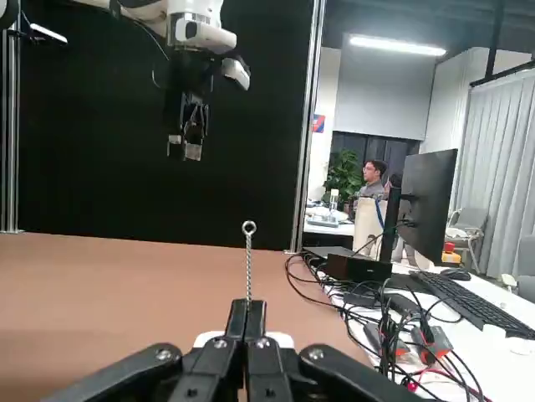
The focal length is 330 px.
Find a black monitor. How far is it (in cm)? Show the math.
Position in the image: (428, 172)
Opposite edges: (417, 251), (432, 152)
Size in pixels = sqrt((432 - 417)^2 + (251 - 152)^2) = 100 px
Actual size ≈ 31.6 cm
Distance = focal length * actual size / size in pixels = 330 * 31.6 / 100 = 104.3 cm
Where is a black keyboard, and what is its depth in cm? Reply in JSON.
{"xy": [480, 311], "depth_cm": 87.0}
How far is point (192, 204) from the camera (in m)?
1.332
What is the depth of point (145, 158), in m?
1.297
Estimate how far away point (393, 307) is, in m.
0.878
